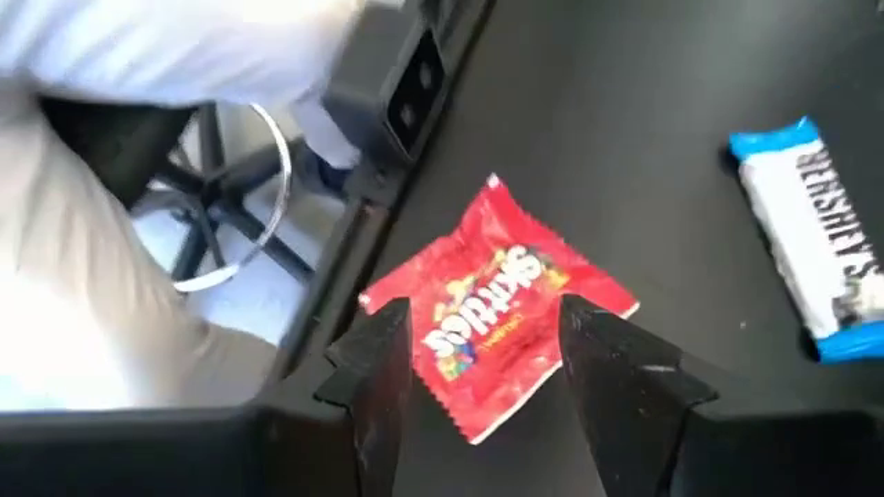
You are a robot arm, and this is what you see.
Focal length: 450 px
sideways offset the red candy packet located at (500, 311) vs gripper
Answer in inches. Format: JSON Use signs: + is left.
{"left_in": -0.5}
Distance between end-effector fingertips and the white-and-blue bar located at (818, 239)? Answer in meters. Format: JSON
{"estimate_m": 0.150}
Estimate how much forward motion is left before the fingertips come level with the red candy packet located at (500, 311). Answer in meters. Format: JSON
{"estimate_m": 0.059}
